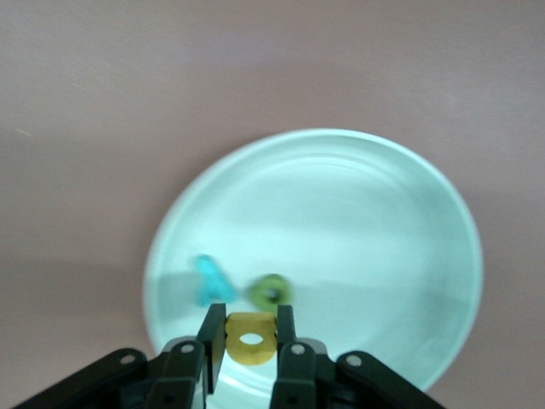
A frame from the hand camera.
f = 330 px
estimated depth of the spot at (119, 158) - 19.0 centimetres
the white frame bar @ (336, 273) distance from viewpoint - Not in this picture
